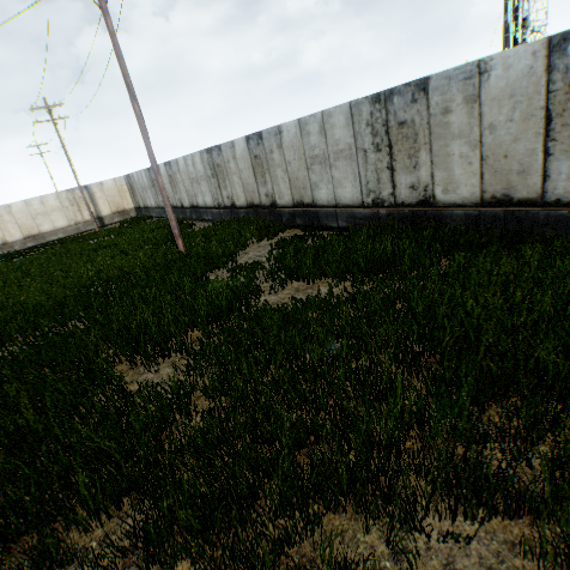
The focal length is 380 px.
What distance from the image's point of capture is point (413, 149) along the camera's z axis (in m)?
10.1

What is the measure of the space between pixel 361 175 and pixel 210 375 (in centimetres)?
808

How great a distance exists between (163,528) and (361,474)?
192cm

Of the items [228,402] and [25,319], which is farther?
[25,319]

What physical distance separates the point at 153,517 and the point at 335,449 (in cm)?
186

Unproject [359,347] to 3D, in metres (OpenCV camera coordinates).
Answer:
(1.15, 0.99, 5.95)

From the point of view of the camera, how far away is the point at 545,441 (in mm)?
3775

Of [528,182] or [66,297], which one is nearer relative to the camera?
[528,182]

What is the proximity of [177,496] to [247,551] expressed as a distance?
1.26m

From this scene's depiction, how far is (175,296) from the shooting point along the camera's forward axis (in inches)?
378

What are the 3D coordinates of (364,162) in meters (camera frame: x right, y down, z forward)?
(2.27, -3.50, 11.49)

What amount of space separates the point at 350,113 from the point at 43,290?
12.2 meters

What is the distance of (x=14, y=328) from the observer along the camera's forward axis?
963 centimetres

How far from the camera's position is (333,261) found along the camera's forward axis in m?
9.45

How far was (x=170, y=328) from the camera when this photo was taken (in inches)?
304

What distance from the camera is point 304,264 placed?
10007mm

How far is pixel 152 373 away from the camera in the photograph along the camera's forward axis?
6.51 m

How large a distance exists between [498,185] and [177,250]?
11.0 meters

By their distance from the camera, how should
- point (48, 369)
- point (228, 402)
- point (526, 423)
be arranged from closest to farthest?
point (526, 423), point (228, 402), point (48, 369)

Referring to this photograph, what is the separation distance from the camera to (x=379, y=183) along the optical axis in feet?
37.2

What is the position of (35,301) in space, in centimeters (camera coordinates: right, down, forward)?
(-835, 56, 1237)

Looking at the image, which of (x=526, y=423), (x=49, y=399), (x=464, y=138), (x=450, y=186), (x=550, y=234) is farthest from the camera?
(x=450, y=186)

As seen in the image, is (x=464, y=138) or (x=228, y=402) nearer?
(x=228, y=402)
